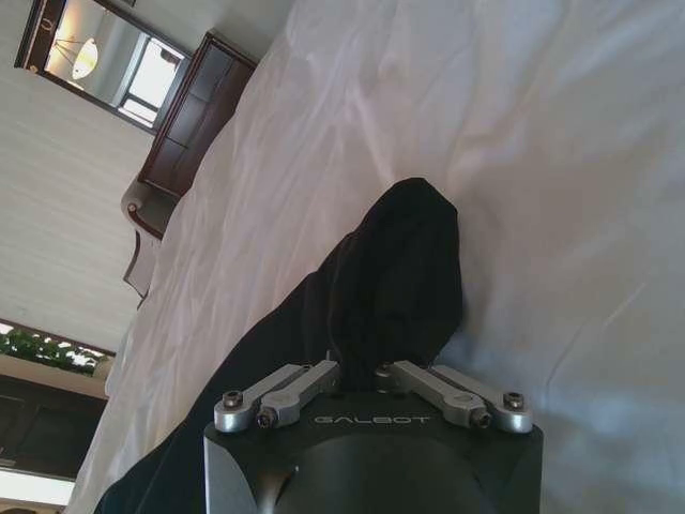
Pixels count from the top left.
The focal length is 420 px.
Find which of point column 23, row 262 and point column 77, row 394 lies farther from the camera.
point column 77, row 394

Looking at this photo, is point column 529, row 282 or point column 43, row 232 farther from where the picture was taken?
point column 43, row 232

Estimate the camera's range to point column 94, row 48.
2.97 meters

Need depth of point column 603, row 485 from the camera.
0.13 meters

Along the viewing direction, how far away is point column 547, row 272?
0.17 meters

